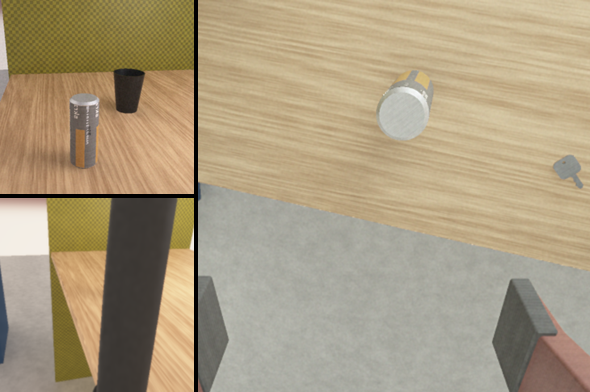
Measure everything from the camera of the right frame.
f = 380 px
How much more forward travel do the fingers need to be level with the can in cm? Round it. Don't use digits.
=> twenty-nine centimetres
what's the side-to-side gap from the fingers to the can
Give it in cm. Round it. Don't use digits.
=> right: four centimetres
